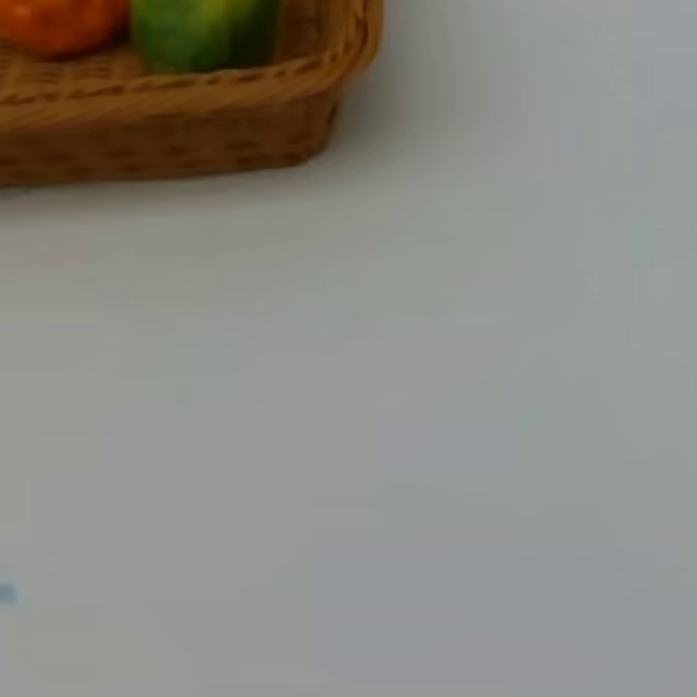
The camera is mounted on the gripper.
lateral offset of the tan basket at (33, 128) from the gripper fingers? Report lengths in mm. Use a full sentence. To line the gripper up with the tan basket at (33, 128), it needs to move 134 mm left.
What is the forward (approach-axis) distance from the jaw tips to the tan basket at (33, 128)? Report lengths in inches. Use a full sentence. Measured along the approach axis, the fingertips are short of the tan basket at (33, 128) by 15.0 in.
